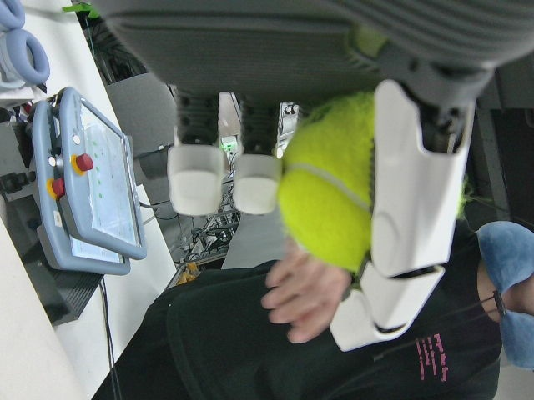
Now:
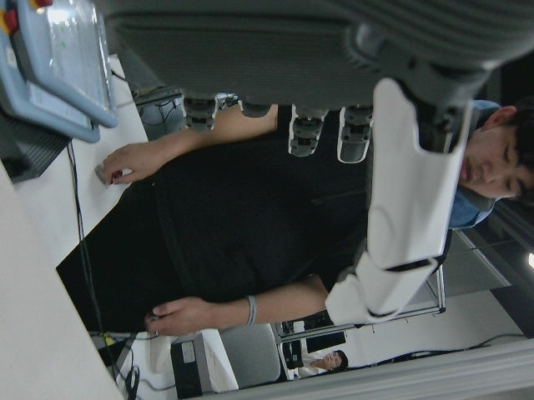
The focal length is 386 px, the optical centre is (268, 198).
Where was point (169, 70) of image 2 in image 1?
on the gripper
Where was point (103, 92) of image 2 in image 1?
[133, 228]
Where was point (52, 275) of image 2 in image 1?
out of view
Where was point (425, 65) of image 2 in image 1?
on the gripper
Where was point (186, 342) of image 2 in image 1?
out of view
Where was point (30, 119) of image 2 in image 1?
[72, 269]
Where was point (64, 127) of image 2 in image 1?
[100, 268]
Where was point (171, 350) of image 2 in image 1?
out of view
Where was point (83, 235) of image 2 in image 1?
[113, 362]
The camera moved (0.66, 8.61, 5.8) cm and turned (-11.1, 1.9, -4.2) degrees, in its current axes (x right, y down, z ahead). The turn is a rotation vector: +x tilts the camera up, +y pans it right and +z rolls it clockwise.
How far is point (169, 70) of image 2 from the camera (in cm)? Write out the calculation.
Same point in image 1: it moves with the camera, so can't triangulate
Estimated depth ~ 9.8 cm
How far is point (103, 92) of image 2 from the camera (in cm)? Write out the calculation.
Same point in image 1: (133, 228)
Lens distortion: small
With the camera's turn undone = (133, 228) rotated by (11.1, -1.9, 4.2) degrees = (118, 142)
Disparity in y = 142 - 92 = 50 px
Pixels from centre = 142 - 198 = -56 px
Depth = (focal length * move down - pixels from centre * move ahead) / disparity = (386 * 8.61 - (-56) * 5.8) / 50 = (3323.46 - (-324.8)) / 50 = 3648.26 / 50 = 73.0 cm
